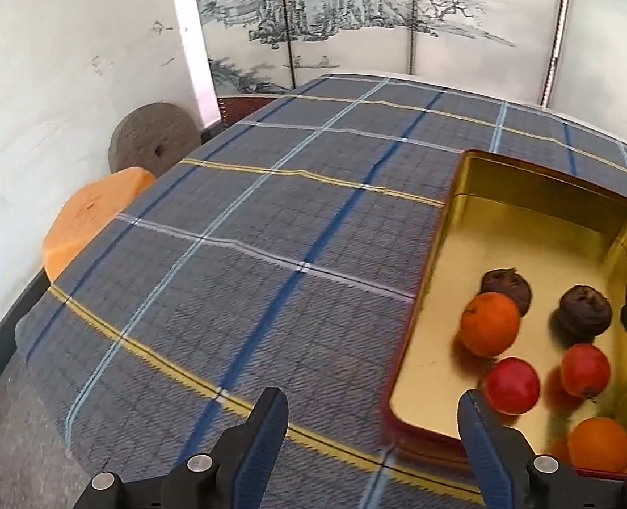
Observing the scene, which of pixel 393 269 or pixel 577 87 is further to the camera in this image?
pixel 577 87

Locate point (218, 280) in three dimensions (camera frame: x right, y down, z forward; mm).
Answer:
(-73, 18, 258)

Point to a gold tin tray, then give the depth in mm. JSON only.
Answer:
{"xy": [534, 214], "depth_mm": 264}

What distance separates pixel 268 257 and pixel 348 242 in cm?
6.3

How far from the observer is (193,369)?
20.7 cm

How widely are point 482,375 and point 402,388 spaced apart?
0.161 ft

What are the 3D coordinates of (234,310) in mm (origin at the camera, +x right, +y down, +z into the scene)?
(-56, 37, 236)

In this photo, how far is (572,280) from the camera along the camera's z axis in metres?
0.21

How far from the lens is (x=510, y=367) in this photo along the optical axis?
14.9 centimetres

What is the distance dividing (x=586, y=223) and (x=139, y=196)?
18.35 inches

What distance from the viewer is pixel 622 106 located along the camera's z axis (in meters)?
0.55

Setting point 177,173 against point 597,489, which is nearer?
point 597,489

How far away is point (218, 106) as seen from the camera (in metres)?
1.63

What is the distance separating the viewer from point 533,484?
0.05 metres

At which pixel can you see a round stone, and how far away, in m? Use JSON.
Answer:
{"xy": [151, 139], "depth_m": 1.364}

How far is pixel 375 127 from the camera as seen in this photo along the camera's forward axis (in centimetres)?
41.0

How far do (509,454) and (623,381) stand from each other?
0.576 feet

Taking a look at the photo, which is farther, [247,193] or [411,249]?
[247,193]

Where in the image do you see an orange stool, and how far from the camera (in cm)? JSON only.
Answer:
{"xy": [91, 214], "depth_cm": 70.1}

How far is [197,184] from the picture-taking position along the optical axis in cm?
36.6
